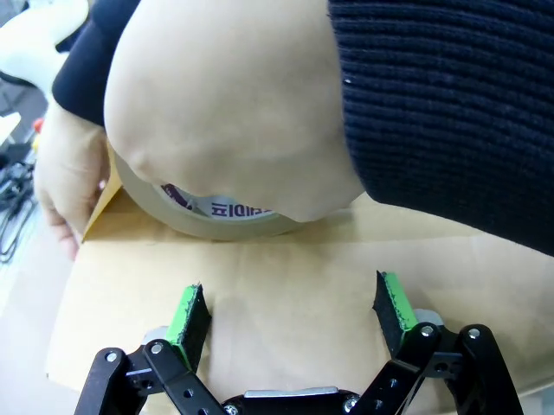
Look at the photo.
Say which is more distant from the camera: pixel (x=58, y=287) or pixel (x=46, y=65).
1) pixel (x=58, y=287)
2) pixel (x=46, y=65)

2) pixel (x=46, y=65)

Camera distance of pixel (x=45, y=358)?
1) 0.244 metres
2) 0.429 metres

1) 0.244 metres

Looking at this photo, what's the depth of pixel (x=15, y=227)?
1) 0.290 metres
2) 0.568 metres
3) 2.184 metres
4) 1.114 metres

2) 0.568 metres

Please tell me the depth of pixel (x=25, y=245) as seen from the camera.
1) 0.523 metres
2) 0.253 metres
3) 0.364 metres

1) 0.523 metres

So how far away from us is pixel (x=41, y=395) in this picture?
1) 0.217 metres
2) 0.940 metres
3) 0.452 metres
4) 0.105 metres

1) 0.217 metres

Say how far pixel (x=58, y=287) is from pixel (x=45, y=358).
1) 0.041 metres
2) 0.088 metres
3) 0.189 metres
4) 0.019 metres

2) 0.088 metres

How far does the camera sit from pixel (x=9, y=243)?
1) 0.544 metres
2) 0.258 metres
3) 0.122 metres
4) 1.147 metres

1) 0.544 metres

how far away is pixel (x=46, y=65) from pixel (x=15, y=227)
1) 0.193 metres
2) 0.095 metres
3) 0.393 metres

3) 0.393 metres

